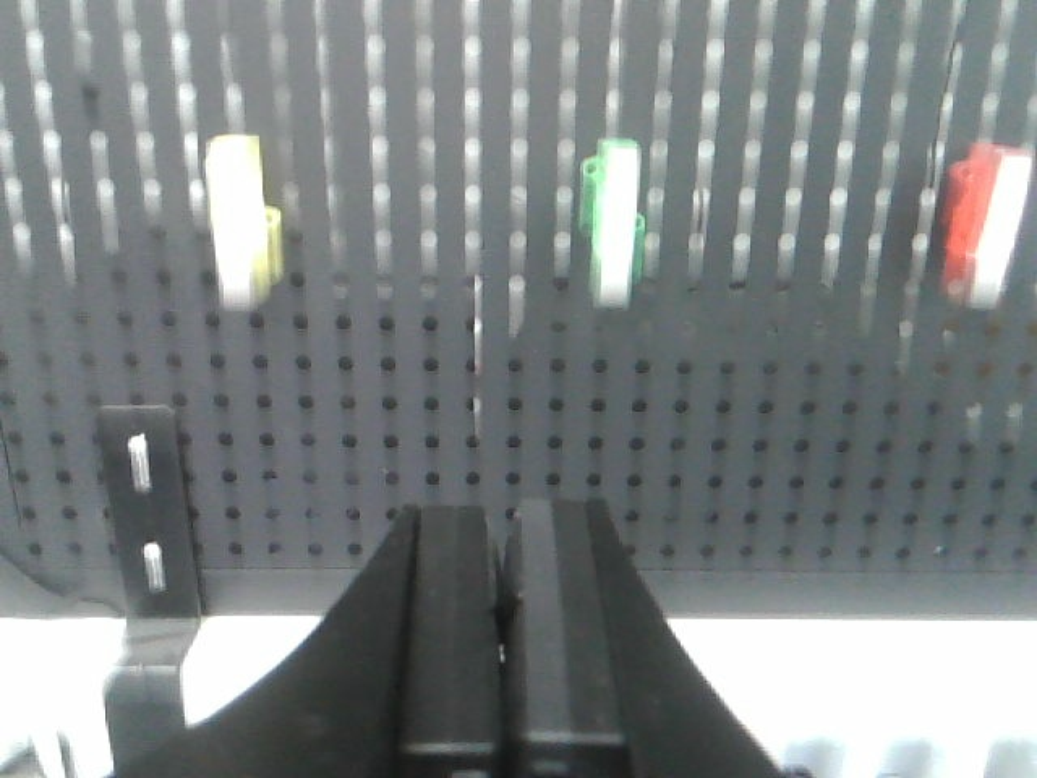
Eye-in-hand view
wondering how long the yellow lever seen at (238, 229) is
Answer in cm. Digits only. 6.3
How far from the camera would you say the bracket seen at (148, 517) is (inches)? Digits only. 12.5
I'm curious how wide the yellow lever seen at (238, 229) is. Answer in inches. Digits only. 1.0
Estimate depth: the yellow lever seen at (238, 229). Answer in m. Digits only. 0.268
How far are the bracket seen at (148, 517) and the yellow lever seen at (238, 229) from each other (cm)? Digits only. 12.8
